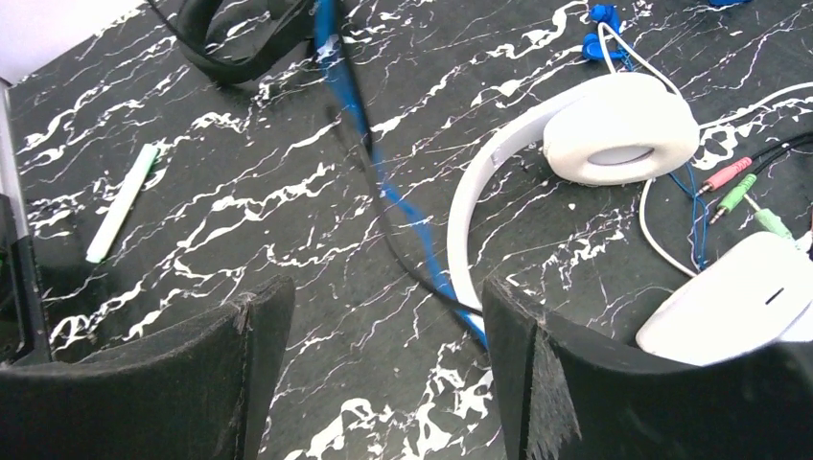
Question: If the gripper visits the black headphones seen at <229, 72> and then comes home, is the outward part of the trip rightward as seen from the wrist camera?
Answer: no

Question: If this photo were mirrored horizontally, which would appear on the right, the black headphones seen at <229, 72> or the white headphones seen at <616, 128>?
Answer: the black headphones

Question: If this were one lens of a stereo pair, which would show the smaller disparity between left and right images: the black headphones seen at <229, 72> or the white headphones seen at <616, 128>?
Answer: the black headphones

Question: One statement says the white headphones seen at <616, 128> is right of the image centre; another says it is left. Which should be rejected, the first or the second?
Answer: the second

